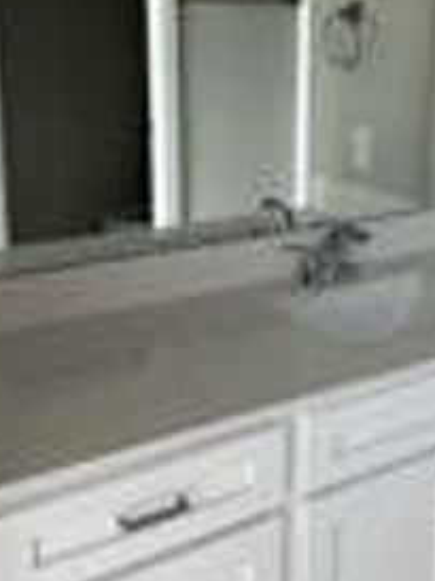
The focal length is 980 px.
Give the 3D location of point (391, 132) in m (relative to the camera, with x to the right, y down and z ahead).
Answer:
(0.43, -0.39, 2.38)

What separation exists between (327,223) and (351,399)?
69 centimetres

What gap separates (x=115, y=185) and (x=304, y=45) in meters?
0.58

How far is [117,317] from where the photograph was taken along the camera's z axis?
76.7 inches

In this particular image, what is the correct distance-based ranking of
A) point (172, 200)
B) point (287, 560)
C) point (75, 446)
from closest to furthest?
1. point (75, 446)
2. point (287, 560)
3. point (172, 200)

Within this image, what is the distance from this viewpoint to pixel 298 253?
7.21 ft

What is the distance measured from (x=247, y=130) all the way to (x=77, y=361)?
690mm

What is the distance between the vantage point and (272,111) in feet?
7.16

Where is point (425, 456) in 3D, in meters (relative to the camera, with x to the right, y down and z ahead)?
(0.38, 0.30, 1.80)

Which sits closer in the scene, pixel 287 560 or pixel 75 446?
pixel 75 446

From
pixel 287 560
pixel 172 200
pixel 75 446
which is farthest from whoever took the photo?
pixel 172 200

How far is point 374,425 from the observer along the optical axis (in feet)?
5.59

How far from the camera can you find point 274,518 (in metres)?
1.63

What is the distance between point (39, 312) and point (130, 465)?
543 millimetres

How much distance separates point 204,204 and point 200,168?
0.08 metres

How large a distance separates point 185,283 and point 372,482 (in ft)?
1.94

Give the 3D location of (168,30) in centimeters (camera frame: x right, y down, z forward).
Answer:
(-10, -53, 197)

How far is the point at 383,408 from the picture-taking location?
171cm

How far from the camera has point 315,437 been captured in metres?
1.63

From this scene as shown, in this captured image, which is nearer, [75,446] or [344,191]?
[75,446]

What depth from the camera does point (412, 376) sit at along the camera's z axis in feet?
5.66

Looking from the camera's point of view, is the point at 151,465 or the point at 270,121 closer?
the point at 151,465

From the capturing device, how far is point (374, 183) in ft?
7.79
